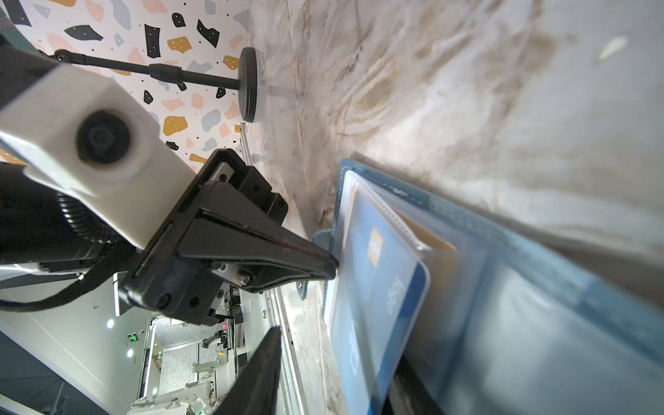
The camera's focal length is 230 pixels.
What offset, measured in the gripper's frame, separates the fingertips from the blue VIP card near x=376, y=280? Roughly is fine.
0.02 metres right, 0.03 metres up, 0.00 metres forward
